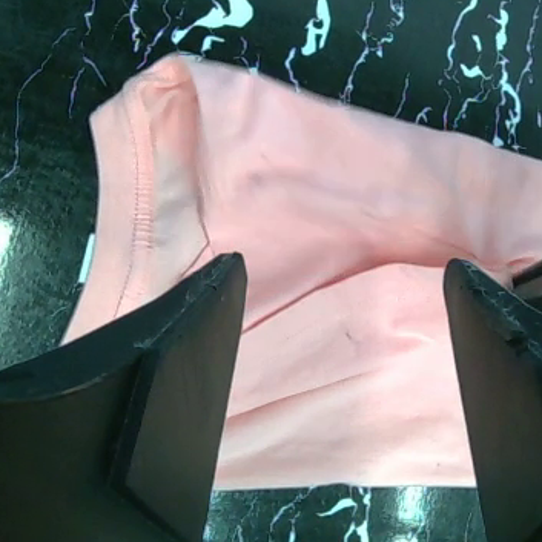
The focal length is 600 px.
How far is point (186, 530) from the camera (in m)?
0.10
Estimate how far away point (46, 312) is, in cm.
29.1
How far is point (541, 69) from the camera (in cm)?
41.6
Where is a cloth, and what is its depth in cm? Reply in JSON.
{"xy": [344, 203], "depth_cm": 33.6}
